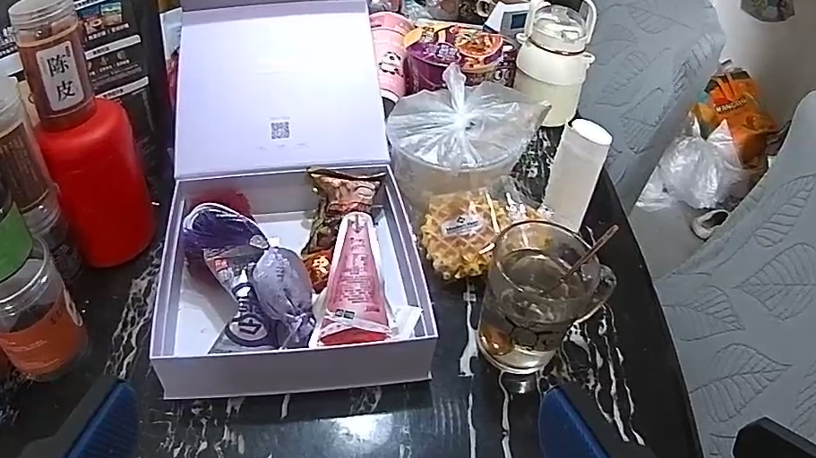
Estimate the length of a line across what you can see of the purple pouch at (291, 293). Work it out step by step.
Actual size ≈ 4.6 cm
Opposite edges: (259, 306), (311, 287)
Apparent size = √((311 − 259)² + (306 − 287)²) = 55 px
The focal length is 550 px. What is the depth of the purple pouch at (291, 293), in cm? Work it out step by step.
Distance from the camera = focal length × actual size ÷ apparent size = 550 × 4.6 ÷ 55 = 46.0 cm
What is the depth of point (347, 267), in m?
0.481
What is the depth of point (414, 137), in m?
0.541
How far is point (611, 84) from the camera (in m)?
0.816
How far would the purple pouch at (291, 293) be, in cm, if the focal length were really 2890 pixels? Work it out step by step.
Distance from the camera = focal length × actual size ÷ apparent size = 2890 × 4.6 ÷ 55 = 241.7 cm
